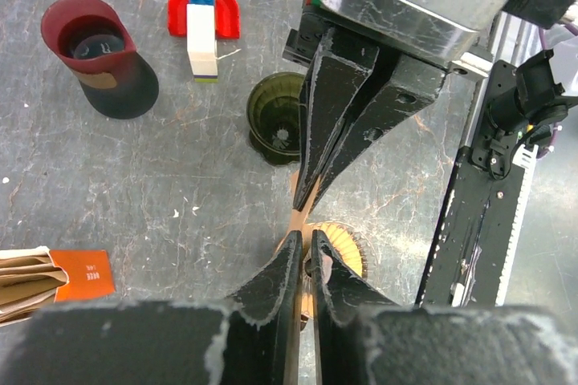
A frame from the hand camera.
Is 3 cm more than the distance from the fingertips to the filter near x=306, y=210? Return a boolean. False
